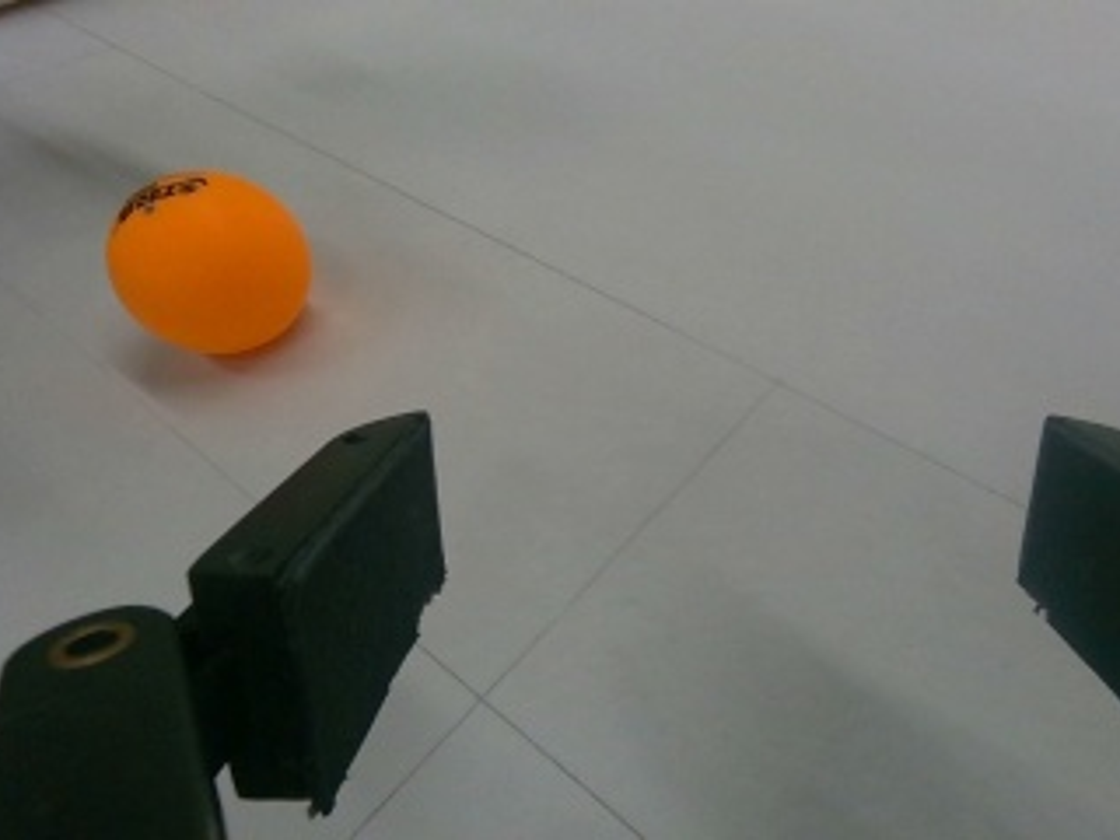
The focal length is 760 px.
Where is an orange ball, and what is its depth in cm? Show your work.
Pixel: (204, 250)
Opposite edges: (208, 173), (208, 351)
Span in the image = 351 − 173 = 178 px
True span ≈ 3.7 cm
Depth = focal length × true span ÷ span in the image = 760 × 3.7 ÷ 178 = 15.8 cm
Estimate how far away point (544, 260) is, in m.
0.203
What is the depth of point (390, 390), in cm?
17.1
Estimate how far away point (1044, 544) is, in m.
0.093
